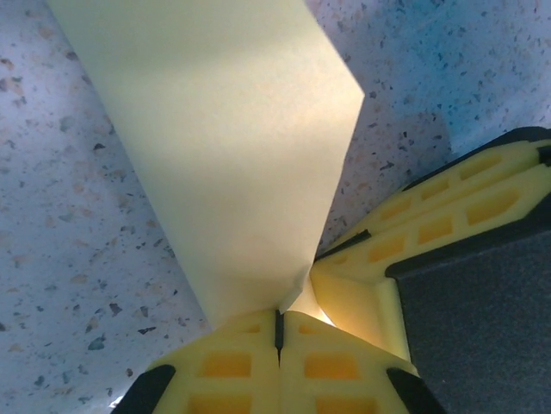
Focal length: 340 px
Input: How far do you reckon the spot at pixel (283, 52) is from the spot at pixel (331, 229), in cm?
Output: around 5.3 centimeters
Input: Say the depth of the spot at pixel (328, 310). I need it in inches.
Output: around 3.8 inches
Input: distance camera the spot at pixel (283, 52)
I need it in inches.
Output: around 3.5 inches
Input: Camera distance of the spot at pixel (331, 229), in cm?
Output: around 10.4 centimeters
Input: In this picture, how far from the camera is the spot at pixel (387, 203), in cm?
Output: around 10.5 centimeters
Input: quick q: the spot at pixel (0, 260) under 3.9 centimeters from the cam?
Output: no
